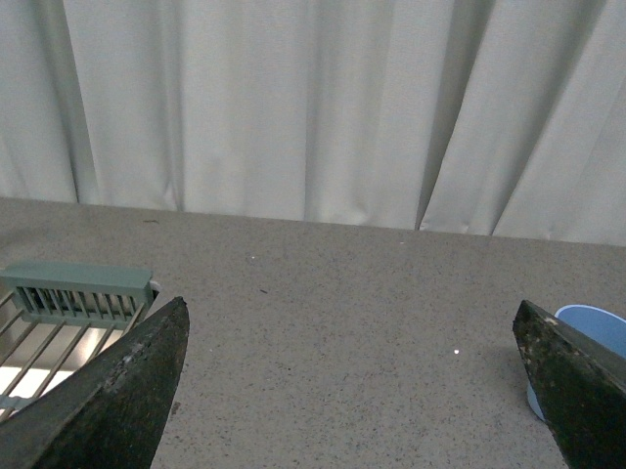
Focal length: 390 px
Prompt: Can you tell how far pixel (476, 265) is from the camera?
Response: about 588 mm

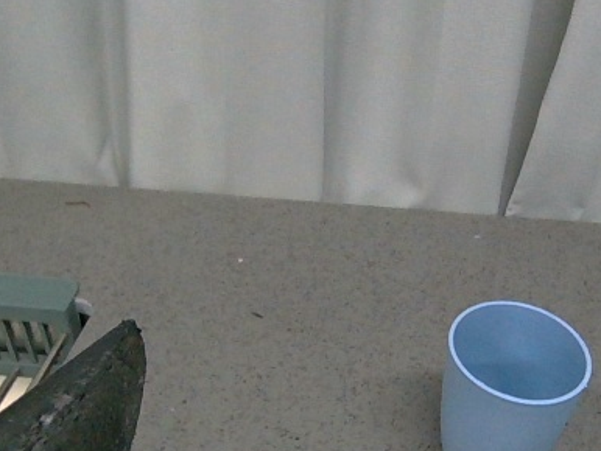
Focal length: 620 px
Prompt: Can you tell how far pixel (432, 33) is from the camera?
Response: about 552 mm

